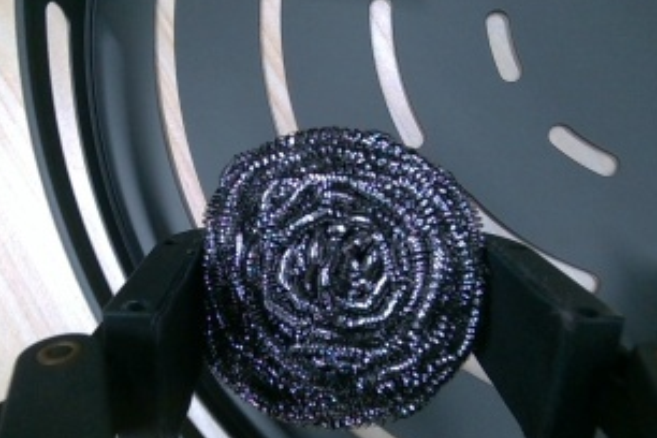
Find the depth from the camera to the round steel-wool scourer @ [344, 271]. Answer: approximately 7.2 centimeters
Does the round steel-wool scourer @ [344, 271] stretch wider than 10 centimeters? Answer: no
